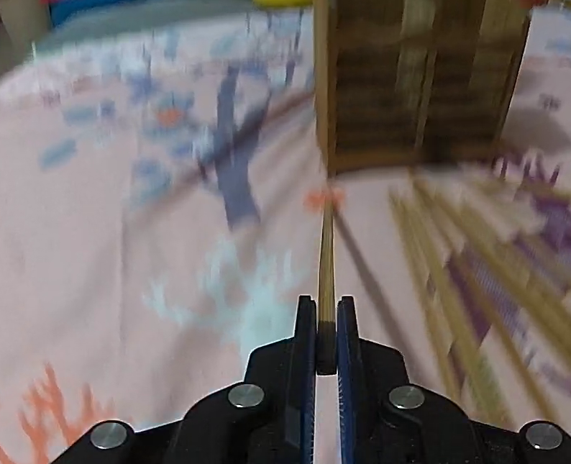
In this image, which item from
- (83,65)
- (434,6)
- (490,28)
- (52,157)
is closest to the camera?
(434,6)

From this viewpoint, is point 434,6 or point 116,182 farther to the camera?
point 116,182

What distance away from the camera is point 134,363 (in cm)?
23.0

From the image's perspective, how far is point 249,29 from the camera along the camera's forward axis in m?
0.505

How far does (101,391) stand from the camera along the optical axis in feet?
0.713

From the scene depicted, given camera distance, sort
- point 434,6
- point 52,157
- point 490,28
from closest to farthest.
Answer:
point 434,6, point 490,28, point 52,157

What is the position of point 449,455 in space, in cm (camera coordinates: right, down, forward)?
(2.5, 3.6, 6.0)

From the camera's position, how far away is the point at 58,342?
23.7 cm

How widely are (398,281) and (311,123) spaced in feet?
0.579

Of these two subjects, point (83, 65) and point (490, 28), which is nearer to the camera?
point (490, 28)

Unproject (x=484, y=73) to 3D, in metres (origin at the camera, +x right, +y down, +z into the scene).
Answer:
(0.139, -0.111, 0.275)

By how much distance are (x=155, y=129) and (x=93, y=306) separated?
184 millimetres

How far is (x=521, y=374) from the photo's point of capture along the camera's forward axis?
213mm

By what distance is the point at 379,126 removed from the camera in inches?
11.90

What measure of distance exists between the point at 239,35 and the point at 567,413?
500 millimetres

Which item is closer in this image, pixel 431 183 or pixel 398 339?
pixel 398 339

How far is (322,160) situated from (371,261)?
0.104m

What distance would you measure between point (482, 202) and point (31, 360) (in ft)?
1.065

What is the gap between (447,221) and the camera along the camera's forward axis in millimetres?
291

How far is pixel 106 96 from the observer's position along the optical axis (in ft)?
1.411

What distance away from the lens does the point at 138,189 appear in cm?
32.2

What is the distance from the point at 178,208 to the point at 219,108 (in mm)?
131

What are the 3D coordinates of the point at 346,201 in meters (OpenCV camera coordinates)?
(0.043, -0.022, 0.310)
